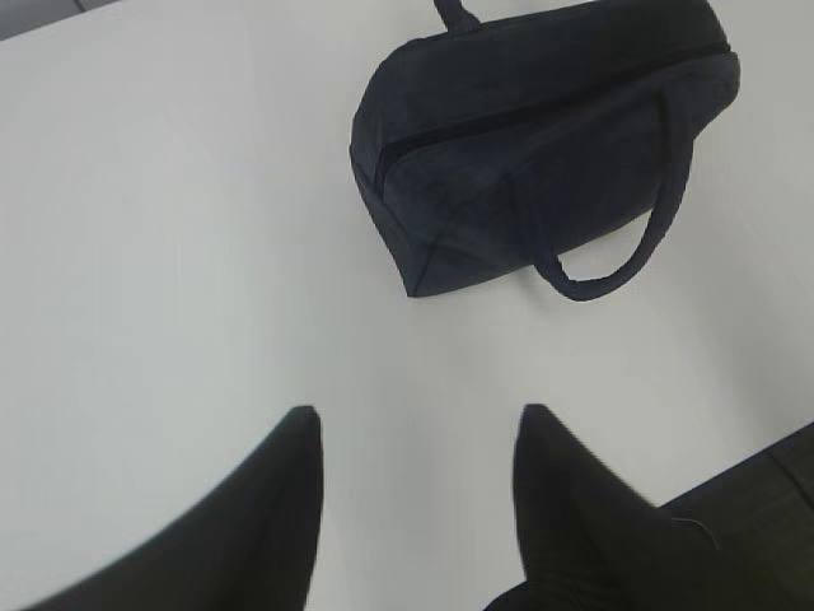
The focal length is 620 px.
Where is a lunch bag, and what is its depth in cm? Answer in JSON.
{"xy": [536, 154], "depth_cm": 33.9}
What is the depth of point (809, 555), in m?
1.132
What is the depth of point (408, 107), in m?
0.353
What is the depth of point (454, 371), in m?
0.485
